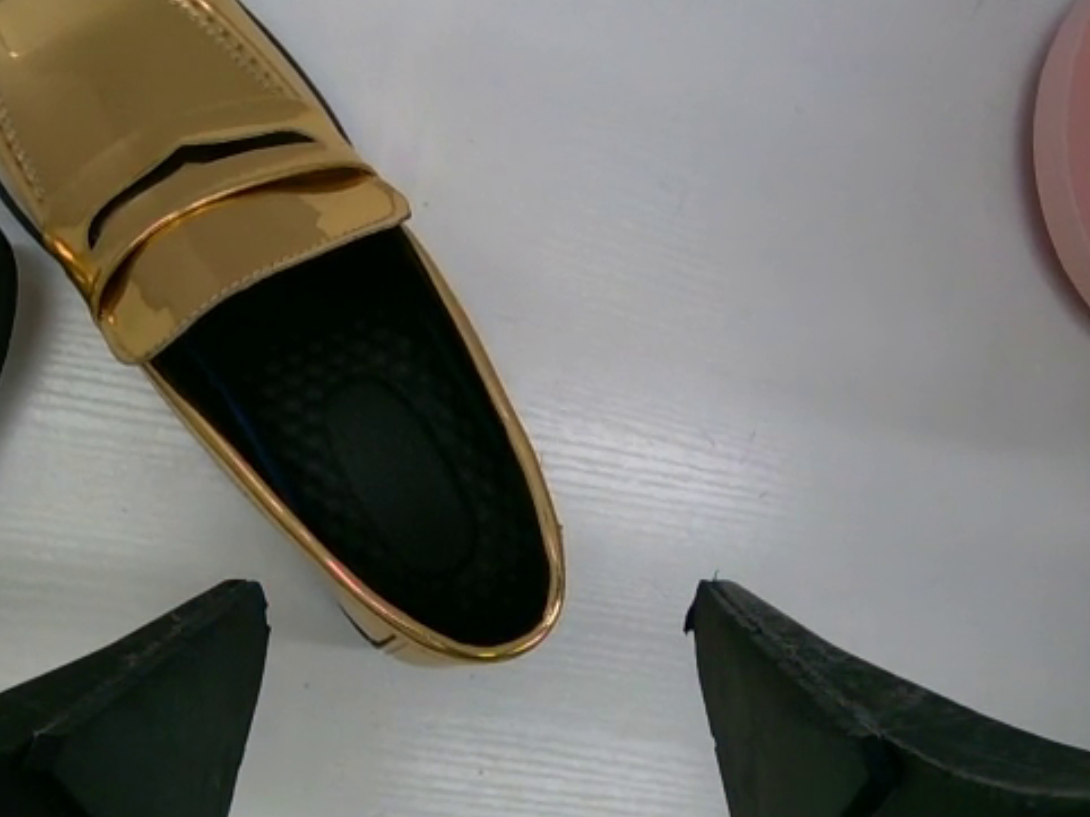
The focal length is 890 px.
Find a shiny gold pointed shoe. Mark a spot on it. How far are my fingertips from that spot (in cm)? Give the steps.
Where the fingertips would meet: pixel (478, 598), depth ≈ 14.9 cm
Shiny gold pointed shoe: pixel (247, 263), depth ≈ 20.5 cm
Ahead = object depth - fingertip depth = 20.5 - 14.9 = 5.6 cm
Right of the fingertips ≈ -5.6 cm
Down from the fingertips ≈ -7.1 cm
Straight-line distance = √(ahead² + right² + down²) = √(5.6² + (-5.6)² + (-7.1)²) = 10.6 cm
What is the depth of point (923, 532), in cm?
36.5
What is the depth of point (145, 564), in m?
0.281
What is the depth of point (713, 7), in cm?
32.9
